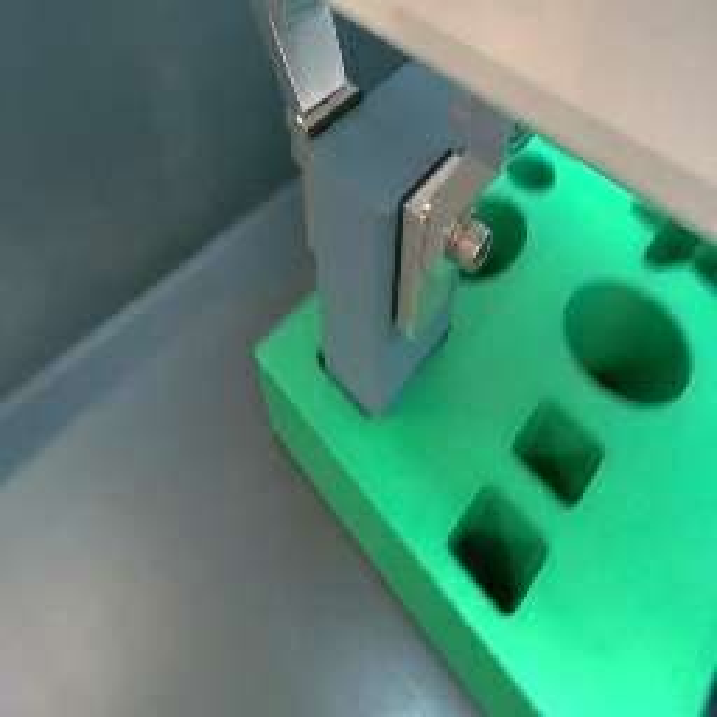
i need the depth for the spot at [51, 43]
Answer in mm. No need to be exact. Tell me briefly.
Roughly 199 millimeters from the viewpoint.
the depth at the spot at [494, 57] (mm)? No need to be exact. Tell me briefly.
The depth is 72 millimeters.
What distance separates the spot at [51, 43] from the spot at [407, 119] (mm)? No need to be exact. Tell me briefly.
I get 180 millimeters.
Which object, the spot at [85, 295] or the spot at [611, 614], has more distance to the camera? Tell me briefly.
The spot at [85, 295] is deeper.
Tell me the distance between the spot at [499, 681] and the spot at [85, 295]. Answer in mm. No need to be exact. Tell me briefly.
I'd say 245 millimeters.
